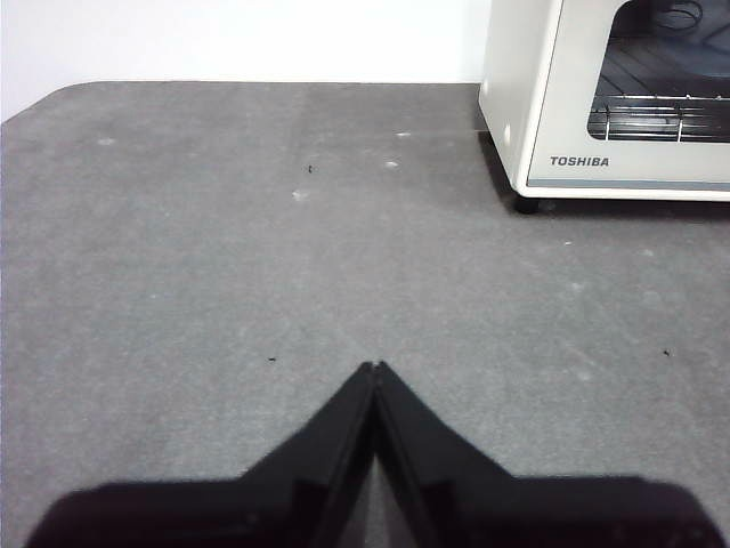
Assess if the spot at pixel (475, 45) is at a larger distance from the camera than the oven near (605, 103). Write 1 for yes and 0 for no. -> 1
Assess if the spot at pixel (558, 370) is at a larger distance from the camera than the spot at pixel (244, 71). Write 1 for yes and 0 for no. -> 0
Assess if the spot at pixel (423, 151) is at a larger distance from the camera than the spot at pixel (541, 458). Write 1 for yes and 0 for no. -> 1
Tell me if the spot at pixel (459, 338) is beyond 67 cm from the camera. Write 1 for yes and 0 for no. -> 0
The spot at pixel (208, 335): less than 50 cm from camera? Write 1 for yes and 0 for no. -> 1
how far apart the spot at pixel (541, 458) and the oven near (605, 103) -> 24.0 cm
